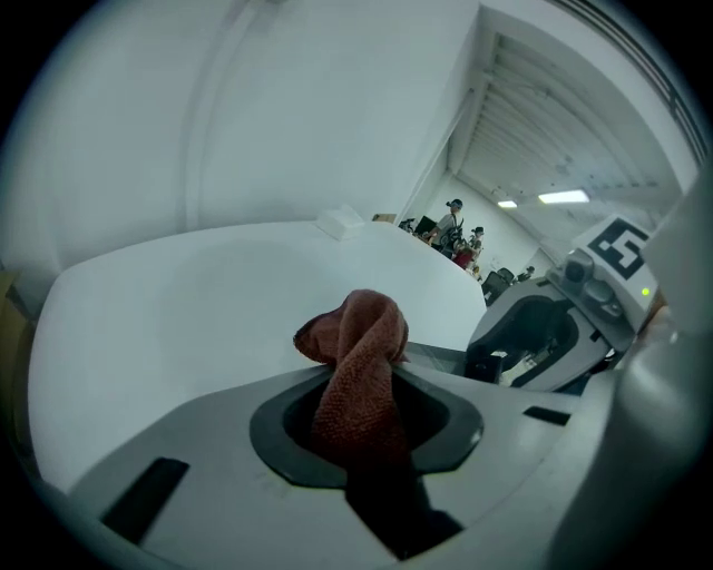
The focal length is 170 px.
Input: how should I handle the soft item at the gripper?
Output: Pinch a fold, lift gently
Input: Can you measure the reddish-brown cloth at (x=359, y=354) to the point at (x=437, y=336) (millimeters)? No need to be exact. Digits only.
Output: 255
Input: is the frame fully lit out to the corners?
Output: No, the corners go black from the wide fisheye lens.
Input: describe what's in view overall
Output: A gripper is in the foreground with a textured fabric piece sticking up at its opening, over a white table against a white wall. A second device with a black-and-white marker is on the right. Behind it is a room with ceiling lights and people in the distance.
Input: Depth check: which is nearer the camera, the point at (x=279, y=251) or the reddish-brown cloth at (x=359, y=354)?
Output: reddish-brown cloth at (x=359, y=354)
